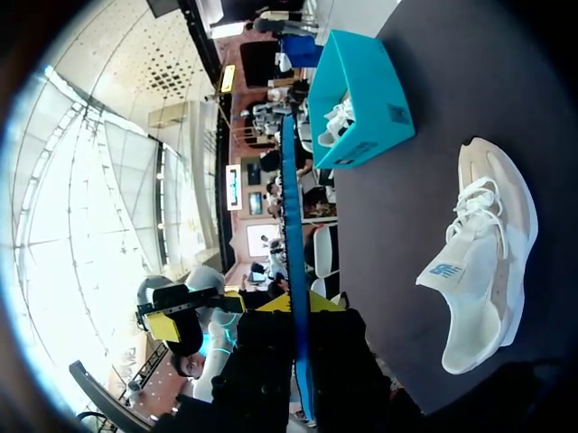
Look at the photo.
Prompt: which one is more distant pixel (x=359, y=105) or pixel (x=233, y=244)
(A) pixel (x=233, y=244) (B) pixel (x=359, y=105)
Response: (A)

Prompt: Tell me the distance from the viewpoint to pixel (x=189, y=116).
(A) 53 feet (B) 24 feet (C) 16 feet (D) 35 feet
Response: (C)

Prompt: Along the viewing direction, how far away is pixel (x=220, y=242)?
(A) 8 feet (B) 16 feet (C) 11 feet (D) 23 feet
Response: (D)

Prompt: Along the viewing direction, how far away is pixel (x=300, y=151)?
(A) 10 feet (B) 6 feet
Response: (B)

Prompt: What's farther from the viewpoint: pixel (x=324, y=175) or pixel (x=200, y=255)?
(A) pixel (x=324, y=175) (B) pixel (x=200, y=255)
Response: (B)

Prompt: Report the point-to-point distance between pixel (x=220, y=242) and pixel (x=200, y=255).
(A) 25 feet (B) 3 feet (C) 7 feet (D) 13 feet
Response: (B)

